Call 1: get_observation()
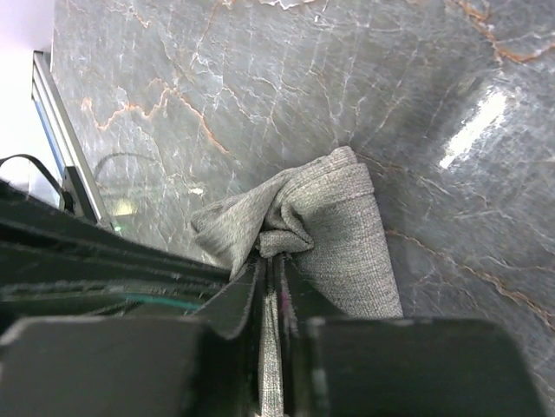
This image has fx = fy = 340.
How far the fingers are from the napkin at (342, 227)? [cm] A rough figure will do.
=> 4cm
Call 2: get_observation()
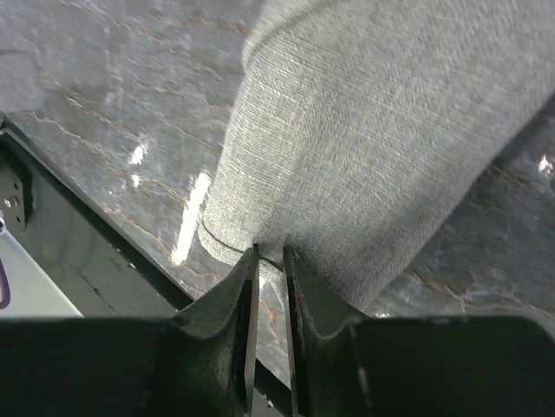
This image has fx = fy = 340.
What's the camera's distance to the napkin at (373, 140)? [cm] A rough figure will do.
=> 12cm
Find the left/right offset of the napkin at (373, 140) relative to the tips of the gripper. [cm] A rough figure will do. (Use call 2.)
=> 4cm to the right
